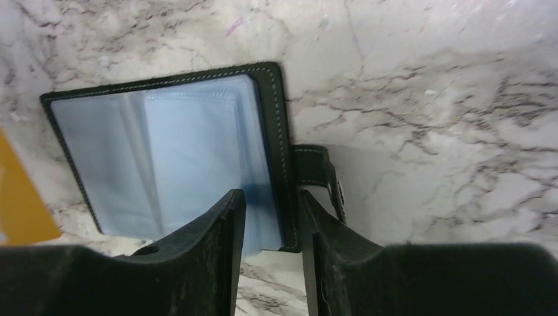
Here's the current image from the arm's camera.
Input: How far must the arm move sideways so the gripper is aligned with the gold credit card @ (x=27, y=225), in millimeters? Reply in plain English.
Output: The side offset from the fingertips to the gold credit card @ (x=27, y=225) works out to 122 mm left.
